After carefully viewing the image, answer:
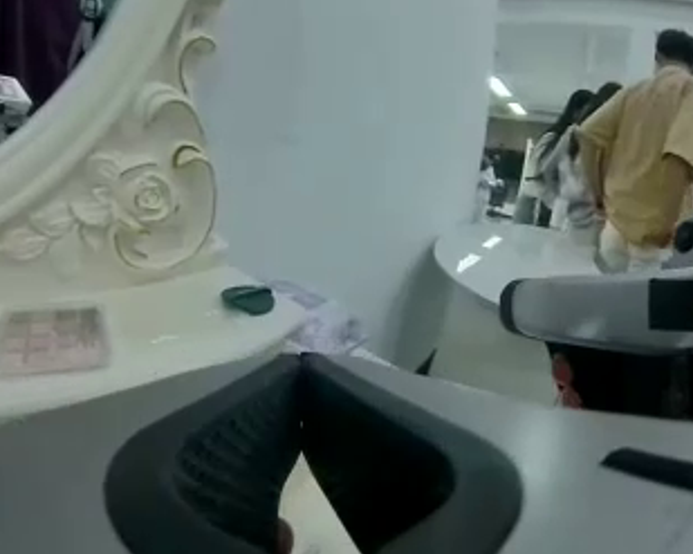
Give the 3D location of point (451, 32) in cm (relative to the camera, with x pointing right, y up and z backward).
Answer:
(33.9, 70.3, -83.1)

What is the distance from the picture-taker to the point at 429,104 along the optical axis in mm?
828

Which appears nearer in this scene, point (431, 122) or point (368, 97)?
point (368, 97)

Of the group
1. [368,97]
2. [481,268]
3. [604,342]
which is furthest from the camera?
[481,268]

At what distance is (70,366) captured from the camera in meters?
0.191

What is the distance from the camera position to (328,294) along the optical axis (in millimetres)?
698

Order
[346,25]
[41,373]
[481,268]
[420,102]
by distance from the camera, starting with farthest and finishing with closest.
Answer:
[481,268], [420,102], [346,25], [41,373]

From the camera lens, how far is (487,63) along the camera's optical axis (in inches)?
48.72

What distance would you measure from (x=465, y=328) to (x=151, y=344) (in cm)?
85.6

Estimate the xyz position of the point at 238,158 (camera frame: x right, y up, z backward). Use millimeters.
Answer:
(-137, 150, -400)

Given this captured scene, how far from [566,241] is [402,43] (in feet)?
4.106

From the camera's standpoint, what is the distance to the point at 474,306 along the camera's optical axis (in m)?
0.904

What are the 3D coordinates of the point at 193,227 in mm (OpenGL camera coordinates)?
(-164, 49, -342)

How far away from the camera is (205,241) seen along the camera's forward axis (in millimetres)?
360

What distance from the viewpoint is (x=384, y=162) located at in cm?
71.4

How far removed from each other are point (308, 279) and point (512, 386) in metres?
0.639

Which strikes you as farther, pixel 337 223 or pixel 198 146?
pixel 337 223

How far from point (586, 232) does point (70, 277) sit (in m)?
1.897

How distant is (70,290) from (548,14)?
3.996 meters

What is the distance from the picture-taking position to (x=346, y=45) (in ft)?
1.571

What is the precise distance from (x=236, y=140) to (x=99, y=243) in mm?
209

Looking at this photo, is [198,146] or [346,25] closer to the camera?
[198,146]

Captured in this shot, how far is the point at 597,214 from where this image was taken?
1.444m
